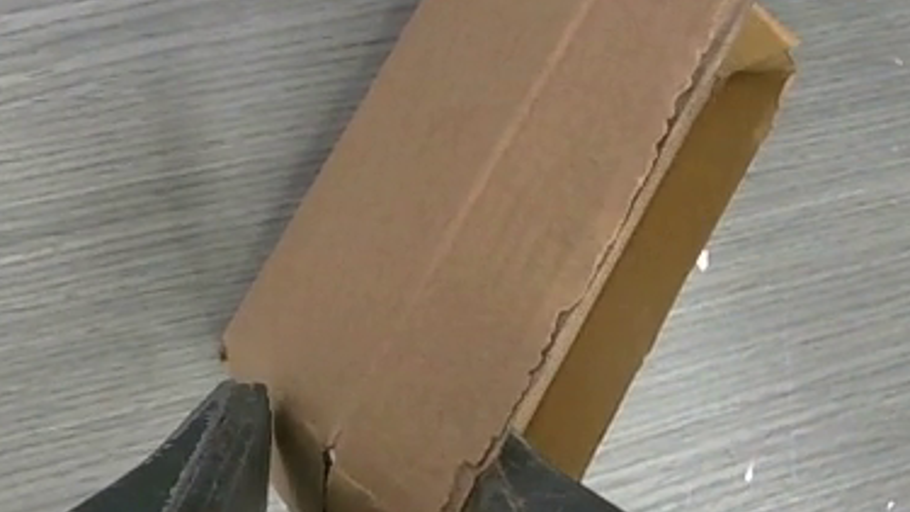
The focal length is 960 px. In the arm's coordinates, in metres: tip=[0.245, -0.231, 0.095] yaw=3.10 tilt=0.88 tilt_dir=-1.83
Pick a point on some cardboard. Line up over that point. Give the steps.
Cardboard: pixel (476, 270)
Spot straight below the gripper: (352, 415)
Gap right in the image ≈ 0.012 m
Gap up in the image ≈ 0.023 m
Image right, in the arm's axes = (cos(yaw), sin(yaw)) = (cos(3.10), sin(3.10)) = (-0.999, 0.042)
Image up, in the arm's axes = (-sin(yaw), cos(yaw)) = (-0.042, -0.999)
Move = gap right * image right + gap up * image up = 0.012 * (-0.999, 0.042) + 0.023 * (-0.042, -0.999) = (-0.013, -0.022) m
Target = tip + move = (0.245, -0.231) + (-0.013, -0.022) = (0.232, -0.253) m
Length of the move = sqrt((-0.013)^2 + (-0.022)^2) = 0.026 m
Already lined up (within 0.02 m)? 0.026 >= 0.02, so no
